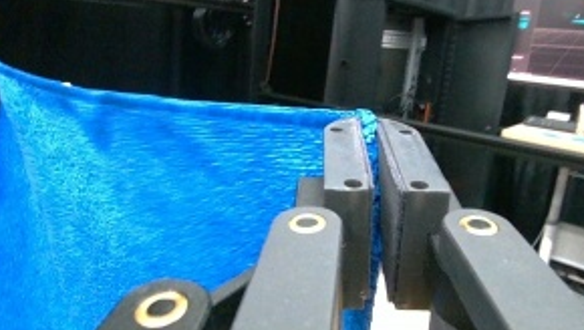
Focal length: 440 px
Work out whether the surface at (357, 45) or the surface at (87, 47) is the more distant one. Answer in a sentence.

In terms of distance to the camera, between the surface at (357, 45) and the surface at (87, 47) the larger belongs to the surface at (357, 45).

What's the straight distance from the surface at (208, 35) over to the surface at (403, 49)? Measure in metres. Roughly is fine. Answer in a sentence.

The segment joining the surface at (208, 35) and the surface at (403, 49) has a length of 1.0 meters.

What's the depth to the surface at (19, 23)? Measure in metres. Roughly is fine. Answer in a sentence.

The surface at (19, 23) has a depth from the camera of 1.1 meters.

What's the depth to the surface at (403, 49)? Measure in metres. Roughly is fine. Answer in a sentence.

From the viewpoint of this photo, the surface at (403, 49) is 2.1 meters away.

